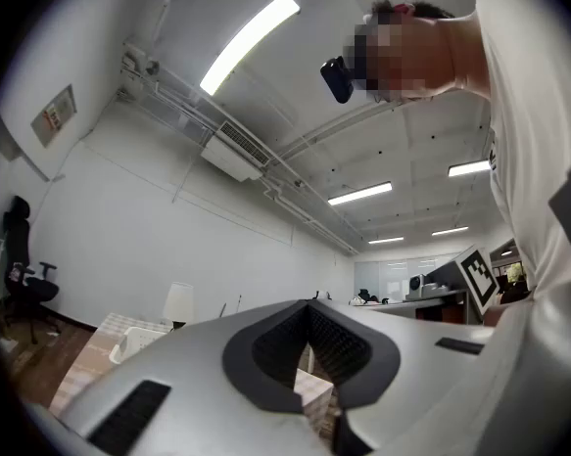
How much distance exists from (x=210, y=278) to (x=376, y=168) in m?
3.408

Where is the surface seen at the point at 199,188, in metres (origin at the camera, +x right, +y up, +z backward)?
(-1.352, 0.612, -2.165)

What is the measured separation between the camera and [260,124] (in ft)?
6.644

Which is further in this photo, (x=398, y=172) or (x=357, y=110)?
(x=398, y=172)

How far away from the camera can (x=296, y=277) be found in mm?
3411

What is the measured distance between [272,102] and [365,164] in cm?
186.3

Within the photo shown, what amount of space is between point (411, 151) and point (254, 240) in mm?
3217

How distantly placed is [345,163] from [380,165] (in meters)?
0.663

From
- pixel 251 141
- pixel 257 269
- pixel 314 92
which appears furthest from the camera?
pixel 257 269

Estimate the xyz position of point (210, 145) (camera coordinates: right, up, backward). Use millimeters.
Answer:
(-1086, 1158, -1873)

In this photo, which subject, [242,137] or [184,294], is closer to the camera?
[184,294]

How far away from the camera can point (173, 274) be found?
176.7cm

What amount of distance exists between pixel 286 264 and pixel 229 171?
2.172 meters

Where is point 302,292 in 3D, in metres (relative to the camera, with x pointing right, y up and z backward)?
(0.391, -1.598, -3.512)

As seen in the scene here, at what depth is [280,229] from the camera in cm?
325.4

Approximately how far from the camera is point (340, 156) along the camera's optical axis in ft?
7.655

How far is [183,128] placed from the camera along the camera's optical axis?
1.888 metres

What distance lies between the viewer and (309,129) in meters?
1.968

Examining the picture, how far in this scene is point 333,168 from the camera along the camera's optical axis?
262.4 centimetres

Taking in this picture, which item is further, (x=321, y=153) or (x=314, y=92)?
(x=321, y=153)

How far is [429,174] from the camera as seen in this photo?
205.5cm

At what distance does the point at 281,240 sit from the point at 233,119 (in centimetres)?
237.2

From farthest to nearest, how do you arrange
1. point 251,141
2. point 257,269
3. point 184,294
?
1. point 257,269
2. point 251,141
3. point 184,294
